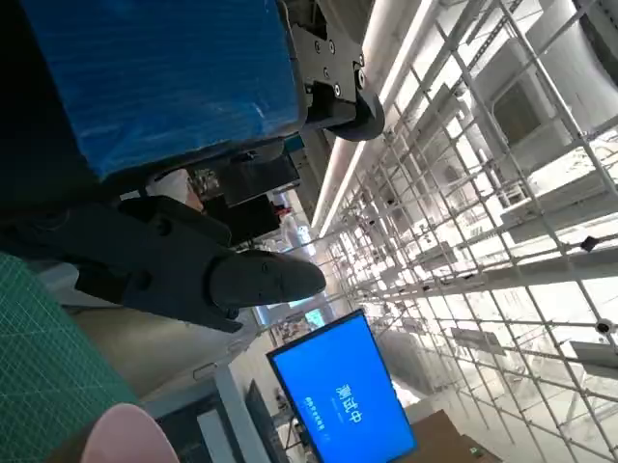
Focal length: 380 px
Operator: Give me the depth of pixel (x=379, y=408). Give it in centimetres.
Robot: 124.7 centimetres
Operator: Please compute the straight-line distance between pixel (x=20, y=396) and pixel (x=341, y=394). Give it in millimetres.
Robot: 1029 millimetres
